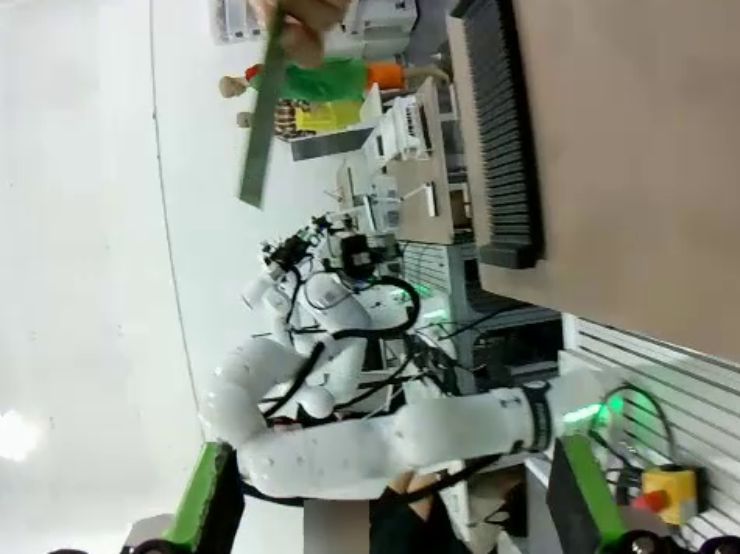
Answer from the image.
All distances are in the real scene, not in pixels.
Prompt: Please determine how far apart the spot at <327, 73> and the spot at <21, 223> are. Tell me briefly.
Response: They're about 10.9 ft apart.

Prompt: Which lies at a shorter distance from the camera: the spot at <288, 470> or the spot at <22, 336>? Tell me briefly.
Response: I'd say the spot at <288, 470>.

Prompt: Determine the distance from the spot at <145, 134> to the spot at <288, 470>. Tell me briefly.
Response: Around 15.5 ft.

